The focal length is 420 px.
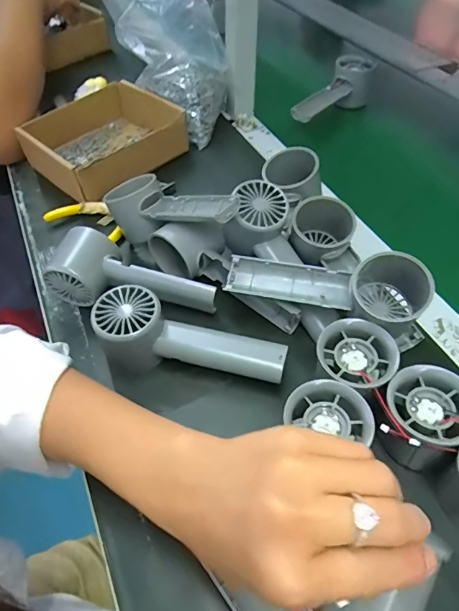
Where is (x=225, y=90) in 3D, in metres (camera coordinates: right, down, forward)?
(-0.005, -0.289, 0.562)

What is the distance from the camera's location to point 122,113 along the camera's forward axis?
57.8cm

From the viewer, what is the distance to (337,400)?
0.931ft

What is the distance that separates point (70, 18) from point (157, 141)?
0.471 m

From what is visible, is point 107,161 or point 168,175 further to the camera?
point 168,175

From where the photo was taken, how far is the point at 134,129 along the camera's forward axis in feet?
1.911

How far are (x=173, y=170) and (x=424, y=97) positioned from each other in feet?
1.392

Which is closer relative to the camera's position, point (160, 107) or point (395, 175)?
point (160, 107)

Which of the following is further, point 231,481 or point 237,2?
point 237,2

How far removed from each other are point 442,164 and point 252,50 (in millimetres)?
413

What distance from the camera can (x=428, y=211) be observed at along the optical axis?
30.68 inches

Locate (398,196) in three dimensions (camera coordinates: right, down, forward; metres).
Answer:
(0.307, -0.199, 0.762)

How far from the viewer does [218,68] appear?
1.828 ft

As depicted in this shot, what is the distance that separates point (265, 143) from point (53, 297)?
1.133 feet

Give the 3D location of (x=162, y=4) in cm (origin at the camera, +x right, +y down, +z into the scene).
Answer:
(-7.6, -34.1, 47.4)

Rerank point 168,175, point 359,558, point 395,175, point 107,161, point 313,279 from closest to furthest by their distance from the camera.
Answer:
point 359,558 < point 313,279 < point 107,161 < point 168,175 < point 395,175

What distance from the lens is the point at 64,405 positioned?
25.1cm

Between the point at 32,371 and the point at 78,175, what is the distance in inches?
10.40

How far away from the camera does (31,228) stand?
46.9cm

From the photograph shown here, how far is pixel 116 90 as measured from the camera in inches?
22.01

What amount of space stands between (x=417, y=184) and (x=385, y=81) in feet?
0.679

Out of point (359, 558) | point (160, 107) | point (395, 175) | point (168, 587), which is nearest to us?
point (359, 558)

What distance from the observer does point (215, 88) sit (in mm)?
539
